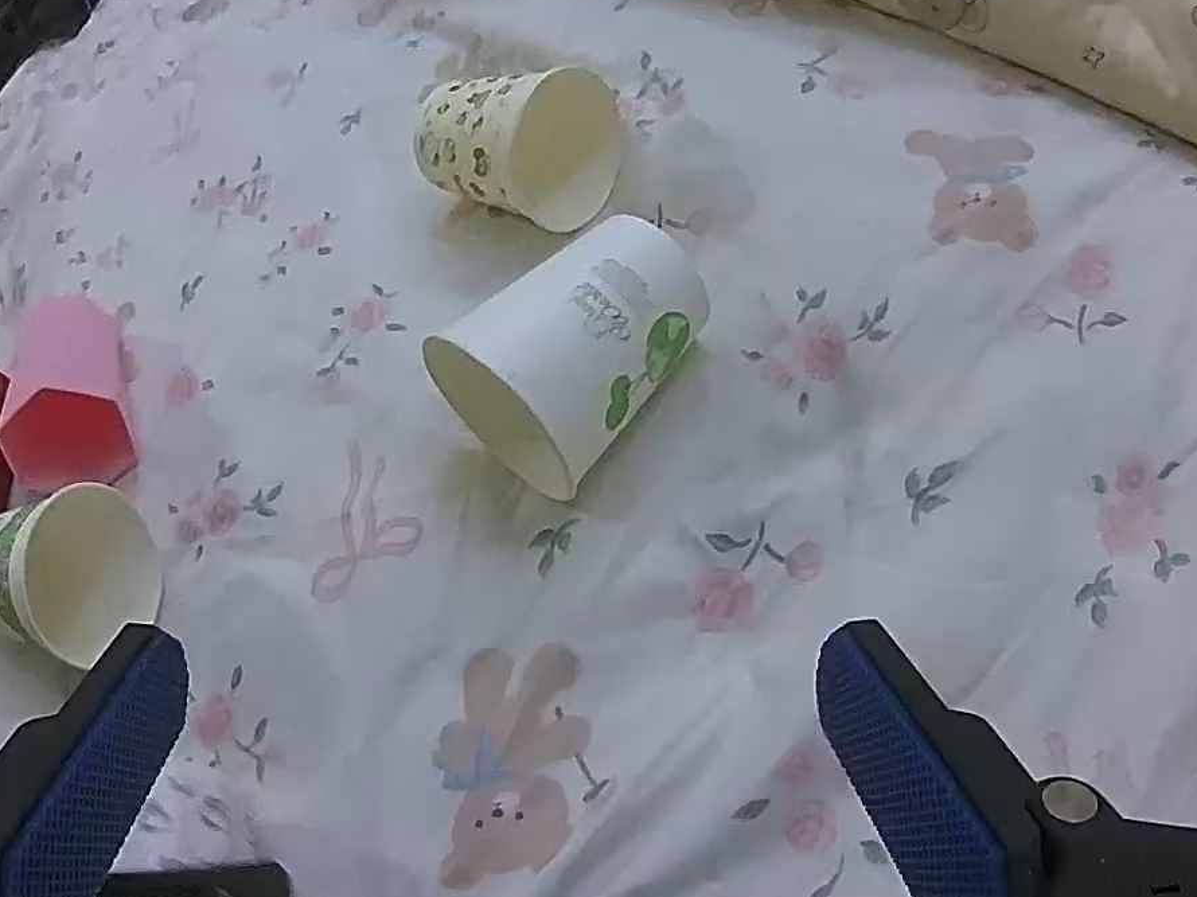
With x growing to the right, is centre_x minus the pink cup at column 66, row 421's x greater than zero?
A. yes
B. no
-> A
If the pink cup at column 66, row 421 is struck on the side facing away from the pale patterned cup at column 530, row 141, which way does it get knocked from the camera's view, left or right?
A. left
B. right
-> B
